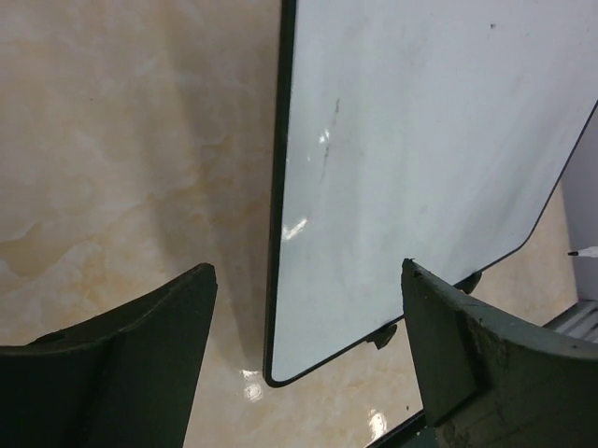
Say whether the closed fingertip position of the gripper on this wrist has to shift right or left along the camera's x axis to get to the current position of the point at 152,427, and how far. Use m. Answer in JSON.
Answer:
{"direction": "left", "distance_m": 0.039}

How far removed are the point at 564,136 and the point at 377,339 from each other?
303 millimetres

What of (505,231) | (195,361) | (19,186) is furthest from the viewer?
(505,231)

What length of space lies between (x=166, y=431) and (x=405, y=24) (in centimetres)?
19.9

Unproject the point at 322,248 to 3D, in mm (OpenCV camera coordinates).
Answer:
(12, 15, 229)

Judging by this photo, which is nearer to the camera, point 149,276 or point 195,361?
point 195,361

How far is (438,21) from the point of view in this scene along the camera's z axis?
19.4 centimetres

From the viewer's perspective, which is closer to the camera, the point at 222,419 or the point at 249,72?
the point at 222,419

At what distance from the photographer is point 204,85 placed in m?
0.292

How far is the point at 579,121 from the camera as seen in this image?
403 millimetres

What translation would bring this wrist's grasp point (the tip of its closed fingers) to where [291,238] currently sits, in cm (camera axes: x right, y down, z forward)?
(-0.8, -1.1, 5.9)

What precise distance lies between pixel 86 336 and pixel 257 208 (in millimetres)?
239

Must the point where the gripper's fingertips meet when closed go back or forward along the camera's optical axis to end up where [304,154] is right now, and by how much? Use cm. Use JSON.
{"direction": "forward", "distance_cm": 3.4}

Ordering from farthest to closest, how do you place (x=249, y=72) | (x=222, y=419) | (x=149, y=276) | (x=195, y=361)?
(x=249, y=72) → (x=222, y=419) → (x=149, y=276) → (x=195, y=361)

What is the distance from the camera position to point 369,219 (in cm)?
24.4

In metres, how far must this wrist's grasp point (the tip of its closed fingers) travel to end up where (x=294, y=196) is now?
0.056

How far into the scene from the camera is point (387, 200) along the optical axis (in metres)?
0.246

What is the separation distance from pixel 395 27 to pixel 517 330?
0.516 feet

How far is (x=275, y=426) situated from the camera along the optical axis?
30.5 cm

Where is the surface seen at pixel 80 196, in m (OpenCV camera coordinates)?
(-0.147, -0.019, 0.239)

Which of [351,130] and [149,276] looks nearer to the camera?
[351,130]

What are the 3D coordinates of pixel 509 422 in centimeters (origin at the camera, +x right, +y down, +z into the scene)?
(3.9, 3.7, 6.8)

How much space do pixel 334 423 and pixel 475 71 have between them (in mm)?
315

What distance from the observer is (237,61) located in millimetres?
311

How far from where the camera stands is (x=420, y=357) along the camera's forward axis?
0.120m

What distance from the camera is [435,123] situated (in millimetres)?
237

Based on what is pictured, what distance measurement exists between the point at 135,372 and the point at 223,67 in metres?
0.277
